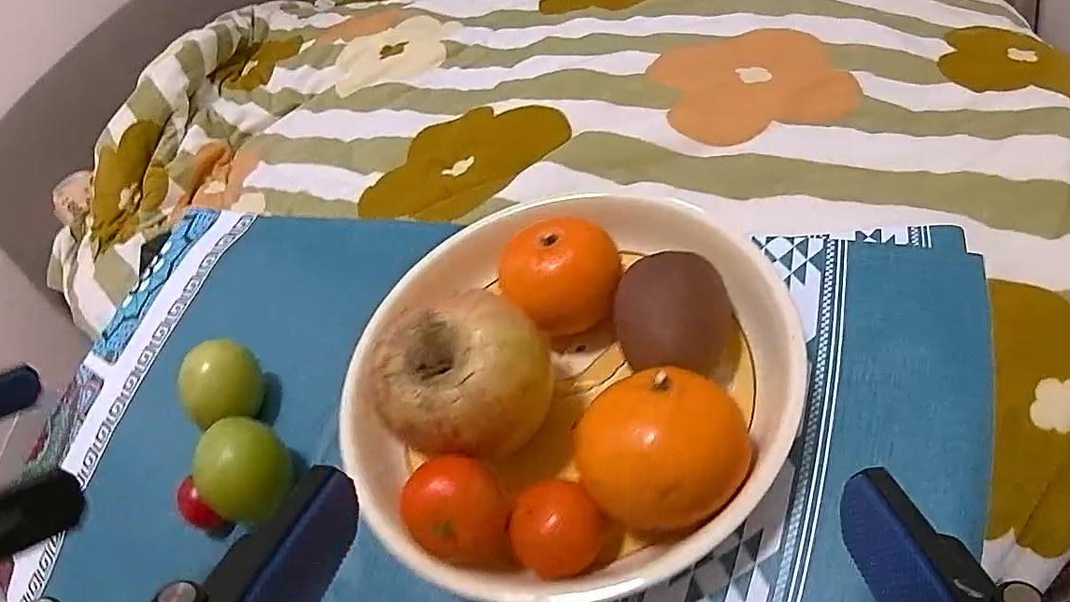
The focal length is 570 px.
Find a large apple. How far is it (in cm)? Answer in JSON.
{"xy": [460, 374], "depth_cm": 20.0}
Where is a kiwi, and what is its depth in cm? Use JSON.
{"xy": [675, 308], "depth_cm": 22.7}
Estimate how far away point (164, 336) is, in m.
0.37
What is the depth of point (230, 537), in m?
0.25
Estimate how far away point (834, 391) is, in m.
0.23
